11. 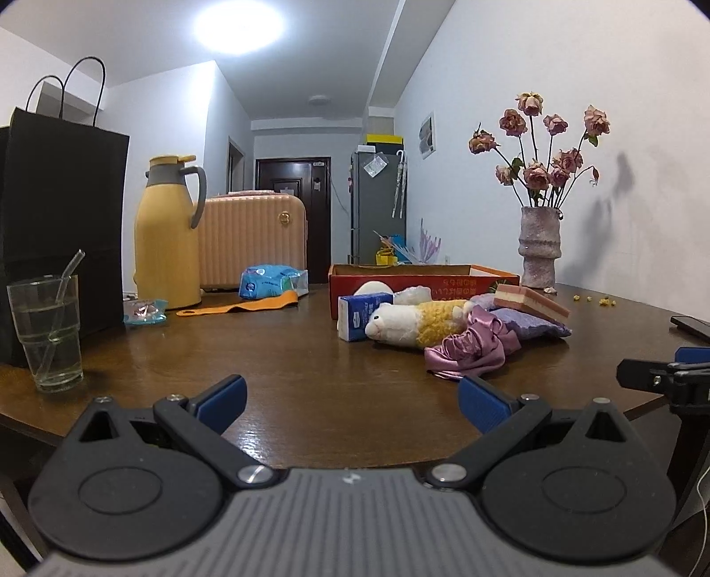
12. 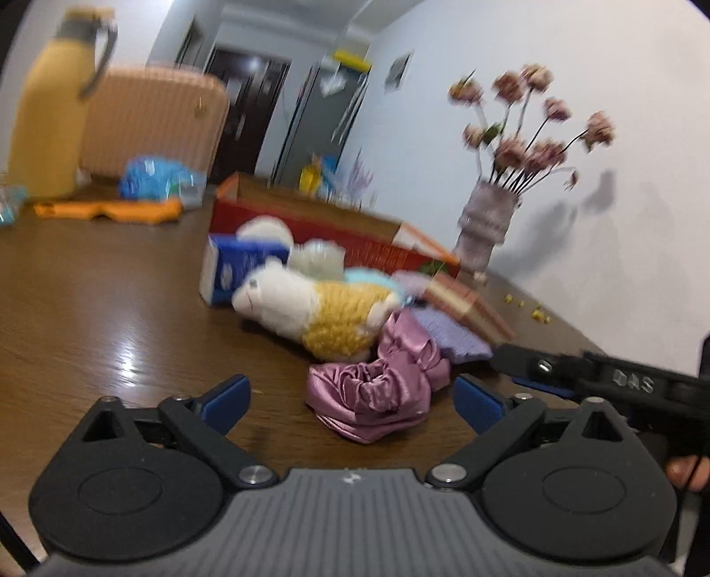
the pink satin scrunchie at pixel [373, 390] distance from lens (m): 0.169
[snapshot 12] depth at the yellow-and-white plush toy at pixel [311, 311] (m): 0.227
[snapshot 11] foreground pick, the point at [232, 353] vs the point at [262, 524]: point at [262, 524]
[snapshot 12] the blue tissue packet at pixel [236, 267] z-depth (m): 0.260
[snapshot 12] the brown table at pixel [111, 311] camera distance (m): 0.200
